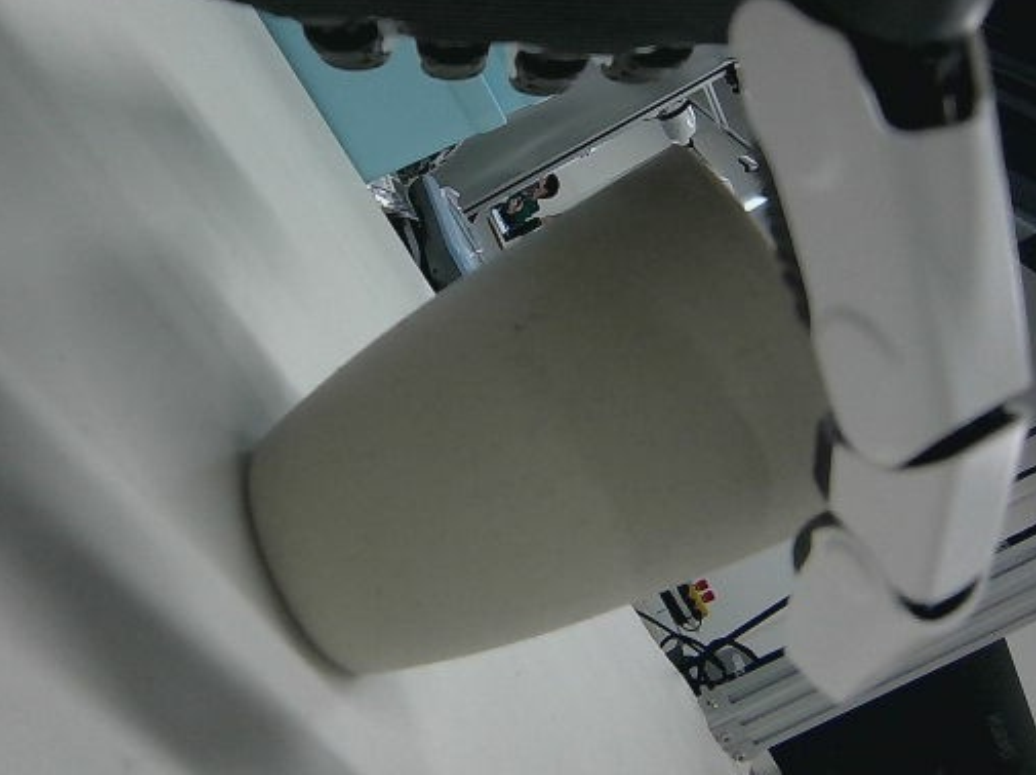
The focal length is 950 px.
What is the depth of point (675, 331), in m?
0.153
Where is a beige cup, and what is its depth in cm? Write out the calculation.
Position in the image: (579, 435)
Edges: (447, 289), (633, 598)
Apparent size = sqrt((633 - 447)^2 + (598 - 289)^2) = 361 px
Real size: about 6.5 cm
Depth = focal length * real size / apparent size = 950 * 6.5 / 361 = 17.1 cm
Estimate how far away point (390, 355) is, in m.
0.180
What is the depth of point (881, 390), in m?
0.080
